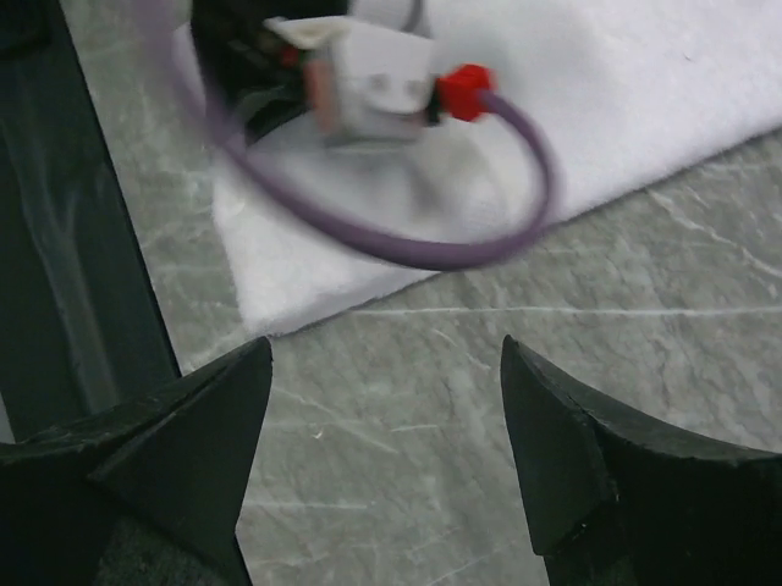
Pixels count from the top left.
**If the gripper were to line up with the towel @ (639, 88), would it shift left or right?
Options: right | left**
right

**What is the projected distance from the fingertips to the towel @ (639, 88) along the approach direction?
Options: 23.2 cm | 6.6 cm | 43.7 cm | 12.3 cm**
23.2 cm

